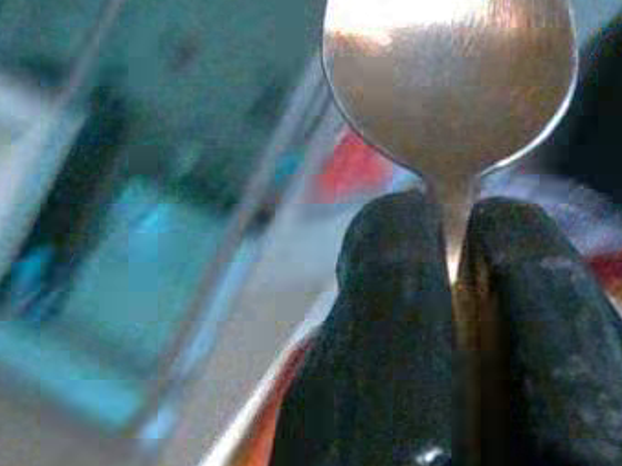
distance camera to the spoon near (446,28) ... 10.8 cm
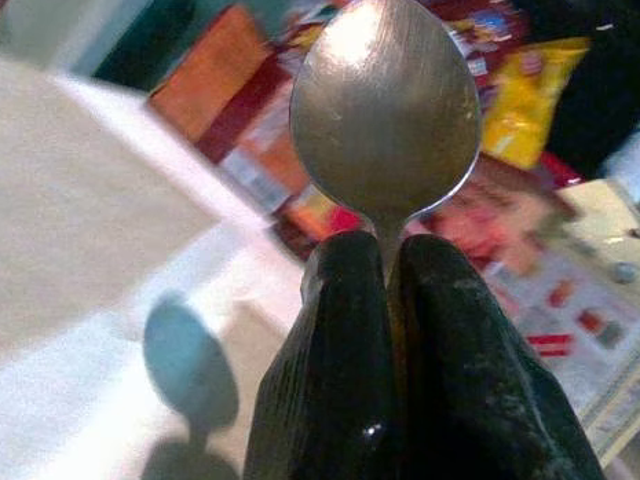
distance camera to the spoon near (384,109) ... 12.0 cm
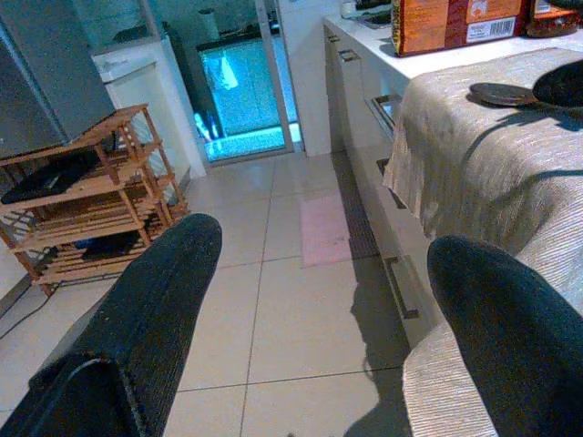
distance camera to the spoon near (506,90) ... 33.3 cm
